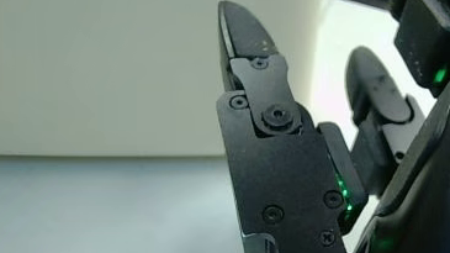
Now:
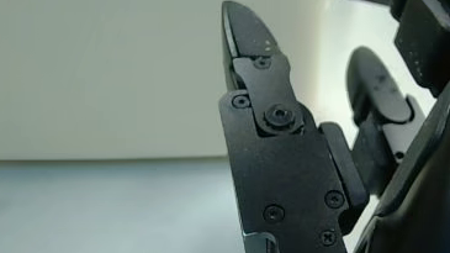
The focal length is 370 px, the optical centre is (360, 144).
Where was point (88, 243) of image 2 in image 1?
[72, 242]
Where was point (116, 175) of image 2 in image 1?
[103, 173]
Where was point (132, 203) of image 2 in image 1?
[119, 201]
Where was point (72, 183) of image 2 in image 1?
[56, 180]
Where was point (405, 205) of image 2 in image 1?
on the gripper
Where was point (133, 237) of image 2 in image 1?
[120, 237]
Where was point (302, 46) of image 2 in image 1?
[296, 48]
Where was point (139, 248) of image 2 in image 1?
[126, 248]
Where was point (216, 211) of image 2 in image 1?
[205, 212]
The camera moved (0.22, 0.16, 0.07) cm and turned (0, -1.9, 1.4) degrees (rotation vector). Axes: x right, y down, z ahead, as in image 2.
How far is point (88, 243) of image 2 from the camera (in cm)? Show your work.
Same point in image 1: (72, 242)
Lens distortion: small
Corrected for the turn = (72, 242) rotated by (0, 1.9, -1.4) degrees = (94, 246)
Parallax in x = 94 - 88 = 6 px, too small to triangulate
Depth by eye ≈ 16.0 cm
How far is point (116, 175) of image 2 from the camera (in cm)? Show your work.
Same point in image 1: (103, 173)
Lens distortion: small
Corrected for the turn = (103, 173) rotated by (0, 1.9, -1.4) degrees = (122, 178)
Parallax in x = 122 - 116 = 6 px, too small to triangulate
Depth by eye ≈ 19.2 cm
